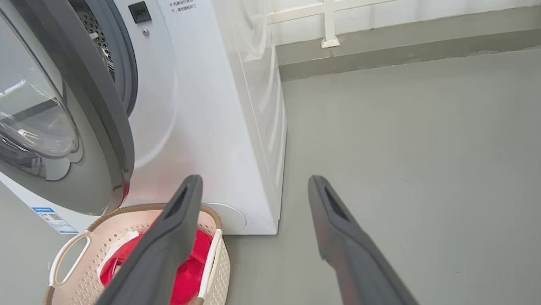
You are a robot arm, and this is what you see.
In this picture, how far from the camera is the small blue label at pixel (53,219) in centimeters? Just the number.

63.0

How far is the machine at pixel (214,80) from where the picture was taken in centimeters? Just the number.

35.0

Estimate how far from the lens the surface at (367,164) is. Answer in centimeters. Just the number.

72.3

